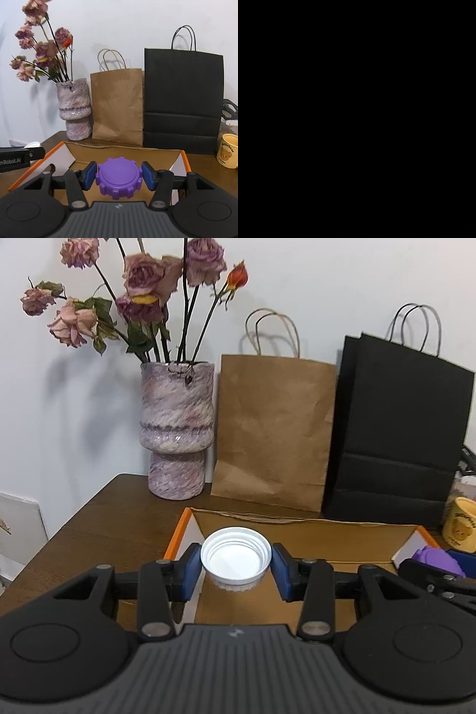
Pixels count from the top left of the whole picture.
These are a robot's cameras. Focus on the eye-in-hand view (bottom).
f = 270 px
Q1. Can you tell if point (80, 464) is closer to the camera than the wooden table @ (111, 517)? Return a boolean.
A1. False

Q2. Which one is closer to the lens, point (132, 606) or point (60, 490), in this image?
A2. Point (132, 606) is nearer.

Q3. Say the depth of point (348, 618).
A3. 263 millimetres.

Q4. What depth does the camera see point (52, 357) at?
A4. 501 millimetres from the camera.

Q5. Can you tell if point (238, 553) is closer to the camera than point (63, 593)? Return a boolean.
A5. False

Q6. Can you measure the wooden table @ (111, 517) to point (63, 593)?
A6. Roughly 374 millimetres.

